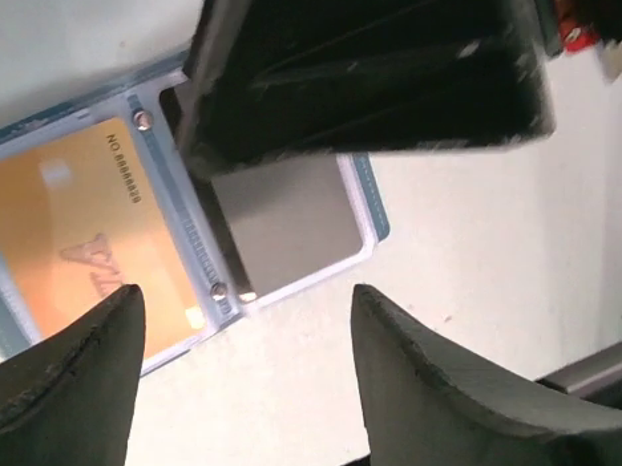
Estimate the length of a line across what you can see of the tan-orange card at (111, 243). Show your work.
Actual size ≈ 5.3 cm
Opposite edges: (15, 282), (163, 222)
Size in pixels = √((163 - 15)² + (282 - 222)²) = 160 px
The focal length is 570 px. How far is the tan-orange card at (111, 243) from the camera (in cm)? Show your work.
Depth = focal length · actual size / size in pixels = 570 · 5.3 / 160 = 18.9 cm
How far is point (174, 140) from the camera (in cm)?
20.0
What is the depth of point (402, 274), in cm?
26.4
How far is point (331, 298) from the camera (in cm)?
25.1
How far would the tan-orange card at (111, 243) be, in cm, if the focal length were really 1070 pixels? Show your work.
Depth = focal length · actual size / size in pixels = 1070 · 5.3 / 160 = 35.4 cm
